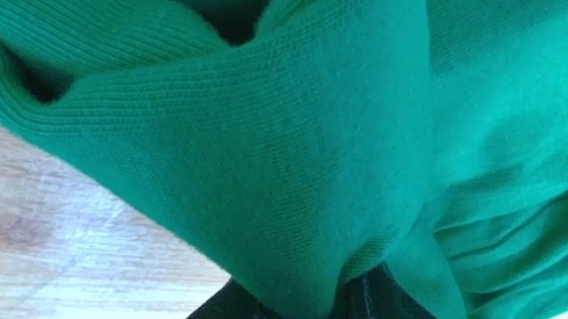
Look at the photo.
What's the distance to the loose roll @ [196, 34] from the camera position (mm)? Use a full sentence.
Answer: The loose roll @ [196, 34] appears at a camera distance of 90 millimetres.
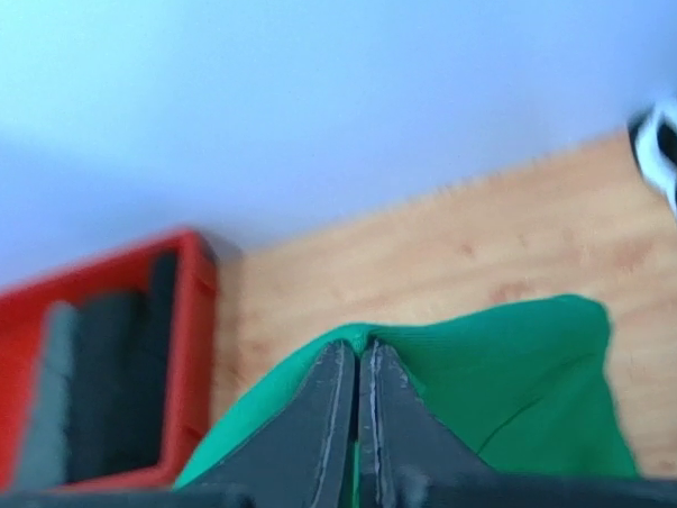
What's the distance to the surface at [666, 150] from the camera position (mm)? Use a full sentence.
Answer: The surface at [666, 150] appears at a camera distance of 679 millimetres.
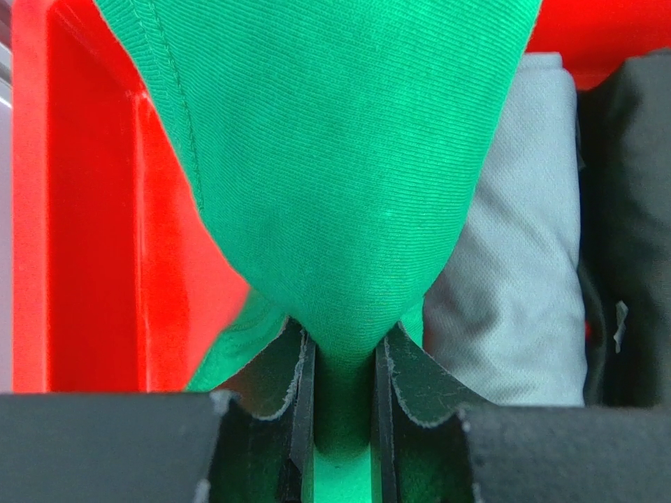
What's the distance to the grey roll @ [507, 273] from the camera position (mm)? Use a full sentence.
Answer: The grey roll @ [507, 273] appears at a camera distance of 208 millimetres.
